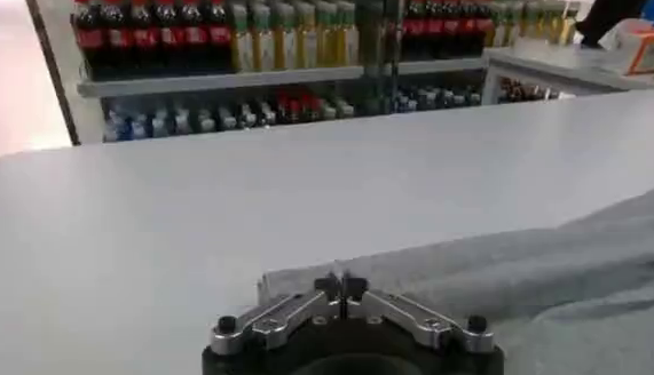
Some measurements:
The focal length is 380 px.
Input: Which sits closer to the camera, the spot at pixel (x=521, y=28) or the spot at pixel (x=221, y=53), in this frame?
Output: The spot at pixel (x=221, y=53)
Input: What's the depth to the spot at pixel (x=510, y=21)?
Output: ~1.468 m
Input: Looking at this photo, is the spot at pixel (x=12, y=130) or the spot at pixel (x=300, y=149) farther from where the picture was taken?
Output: The spot at pixel (x=12, y=130)
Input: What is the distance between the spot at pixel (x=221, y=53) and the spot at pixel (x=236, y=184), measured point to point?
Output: ~0.936 m
